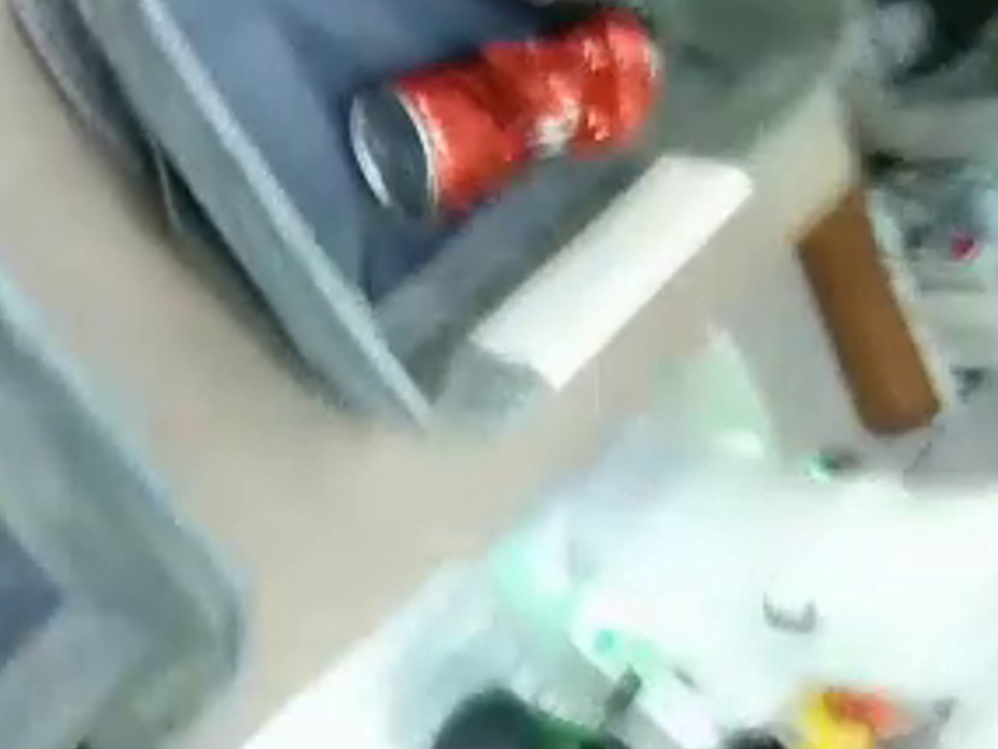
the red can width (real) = 2 inches
